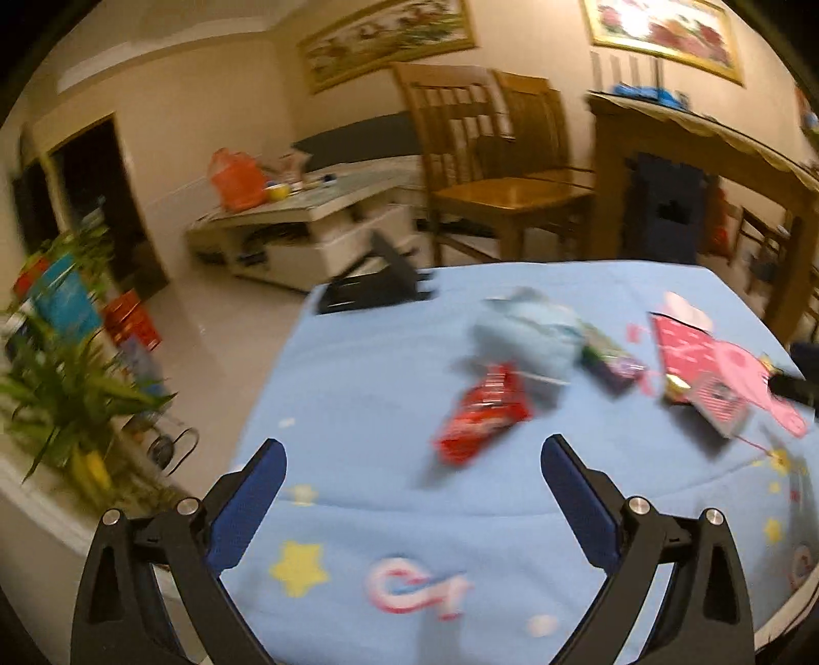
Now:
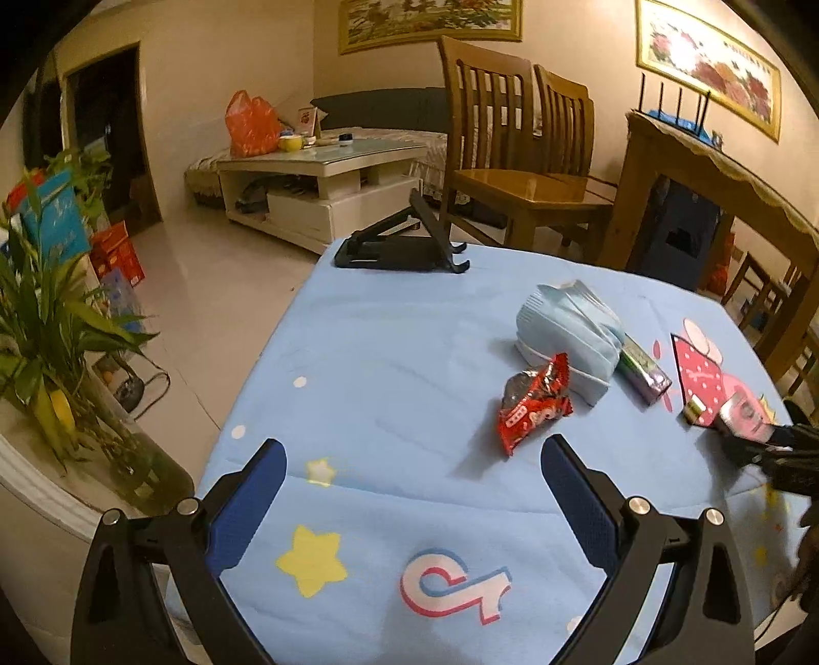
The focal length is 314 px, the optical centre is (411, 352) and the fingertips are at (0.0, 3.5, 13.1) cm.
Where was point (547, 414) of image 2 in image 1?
[497, 423]
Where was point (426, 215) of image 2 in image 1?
[384, 251]
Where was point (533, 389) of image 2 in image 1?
[471, 402]
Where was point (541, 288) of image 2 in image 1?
[489, 302]
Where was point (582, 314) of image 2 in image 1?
[530, 320]
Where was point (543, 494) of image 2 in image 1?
[499, 498]
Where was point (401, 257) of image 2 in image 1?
[371, 294]
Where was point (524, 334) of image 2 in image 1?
[478, 349]
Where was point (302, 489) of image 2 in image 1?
[291, 510]
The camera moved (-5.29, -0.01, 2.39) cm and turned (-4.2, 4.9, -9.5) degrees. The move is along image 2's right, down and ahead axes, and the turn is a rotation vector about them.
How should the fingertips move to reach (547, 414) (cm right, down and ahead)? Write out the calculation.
Match in image 1: (497, 423)
Lens distortion: too large to triangulate
Depth ≈ 17.1 cm
Right of the camera ≈ 8.0 cm
Down from the camera ≈ 3.7 cm
From the fingertips = (right, down, depth) - fingertips = (8.0, 3.7, 17.1) - (0.0, 3.5, 13.1) = (8.0, 0.2, 4.0) cm
Between the fingers? no
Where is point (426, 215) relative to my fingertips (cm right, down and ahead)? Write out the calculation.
Match in image 1: (384, 251)
Lens distortion: small
Corrected for the turn = (384, 251) rotated by (4.2, -4.9, 9.5) degrees = (375, 218)
Disparity in x = 375 - 426 = -51 px
Pixels from centre = 375 - 411 = -36 px
Depth = (focal length * move right - pixels from centre * move ahead) / disparity = (314 * (-5.29) - (-36) * 2.39) / (-51) = (-1661.06 - (-86.04)) / (-51) = -1575.02 / (-51) = 30.9 cm
Right of the camera ≈ 1.6 cm
Down from the camera ≈ -14.5 cm
From the fingertips = (right, down, depth) - fingertips = (1.6, -14.5, 30.9) - (0.0, 3.5, 13.1) = (1.6, -18.0, 17.8) cm
Between the fingers? no
